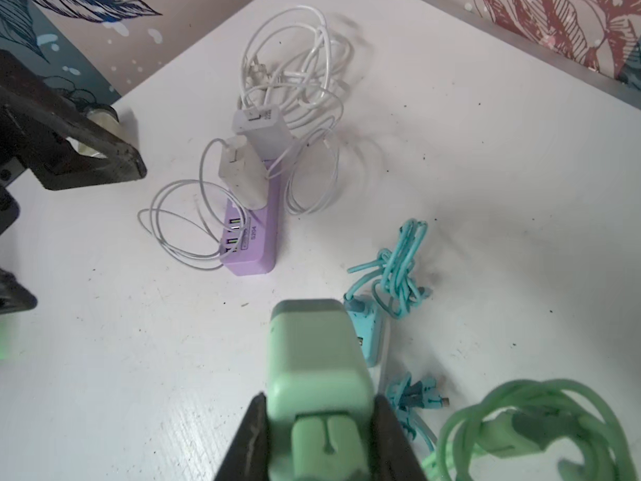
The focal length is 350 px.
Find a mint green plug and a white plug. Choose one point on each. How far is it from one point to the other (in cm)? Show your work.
Mint green plug: at (319, 388), depth ≈ 8.0 cm
White plug: at (243, 169), depth ≈ 32.5 cm
Offset in the image plane ≈ 10.2 cm
Depth offset = 32.5 - 8.0 = 24.5 cm
Distance = √(offset in the image plane² + depth offset²) = √(10.2² + 24.5²) = 26.5 cm
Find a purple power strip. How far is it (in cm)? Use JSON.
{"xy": [250, 259], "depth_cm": 34.8}
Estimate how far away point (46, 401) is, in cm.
37.0
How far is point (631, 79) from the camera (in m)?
0.38
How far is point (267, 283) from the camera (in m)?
0.36
